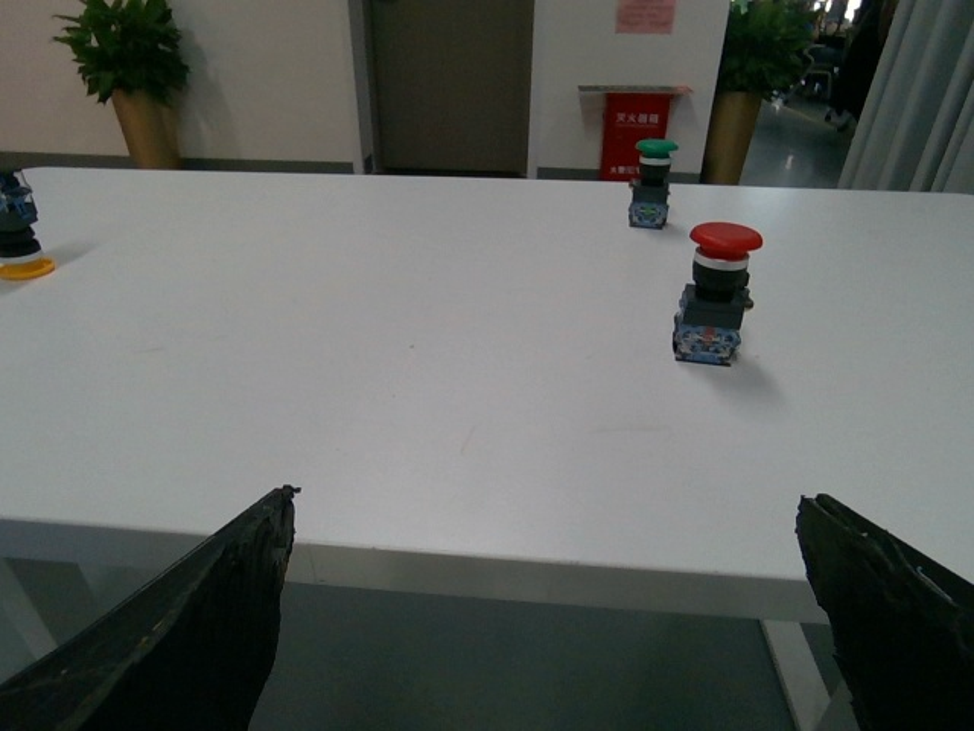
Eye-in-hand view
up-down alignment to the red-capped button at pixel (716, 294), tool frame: down by 5.9 centimeters
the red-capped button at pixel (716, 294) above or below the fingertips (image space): above
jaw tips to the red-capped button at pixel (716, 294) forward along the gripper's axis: 23.4 centimeters
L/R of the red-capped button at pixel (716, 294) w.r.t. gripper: right
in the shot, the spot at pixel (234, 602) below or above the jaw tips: below
